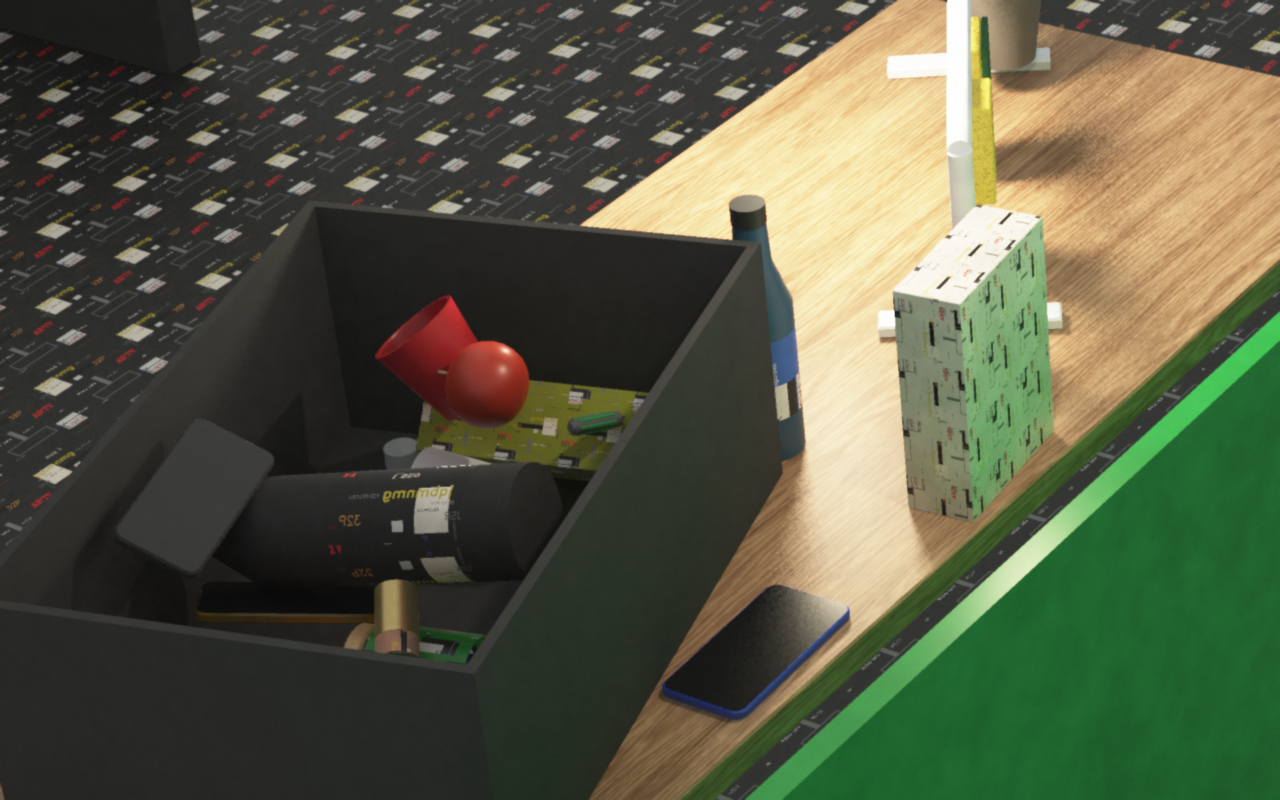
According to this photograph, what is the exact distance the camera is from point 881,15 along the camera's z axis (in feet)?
12.53

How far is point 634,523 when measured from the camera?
2779 mm

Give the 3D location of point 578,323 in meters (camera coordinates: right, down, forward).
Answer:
(-0.051, -0.063, 3.082)

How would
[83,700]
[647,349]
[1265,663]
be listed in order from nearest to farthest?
[83,700] < [1265,663] < [647,349]

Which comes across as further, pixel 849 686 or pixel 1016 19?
pixel 849 686

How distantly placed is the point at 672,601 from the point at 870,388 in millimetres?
403

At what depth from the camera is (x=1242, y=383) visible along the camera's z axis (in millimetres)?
2692

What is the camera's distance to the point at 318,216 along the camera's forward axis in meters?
3.12

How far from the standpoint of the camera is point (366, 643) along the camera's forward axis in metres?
2.81

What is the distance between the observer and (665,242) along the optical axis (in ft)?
9.87

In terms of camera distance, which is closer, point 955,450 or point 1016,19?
point 955,450

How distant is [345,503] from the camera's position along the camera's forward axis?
281.4 centimetres

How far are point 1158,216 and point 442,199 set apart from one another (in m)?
2.06

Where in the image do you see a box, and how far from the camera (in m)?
[974, 362], 2.948 m

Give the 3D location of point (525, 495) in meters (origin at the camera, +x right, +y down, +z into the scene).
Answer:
(-0.085, 0.071, 2.774)

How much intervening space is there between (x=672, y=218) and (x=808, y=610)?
67.9 cm

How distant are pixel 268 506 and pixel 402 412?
1.210 ft

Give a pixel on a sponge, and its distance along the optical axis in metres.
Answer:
[983, 142], 3.286 metres

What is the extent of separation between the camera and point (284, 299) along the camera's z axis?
3.08m
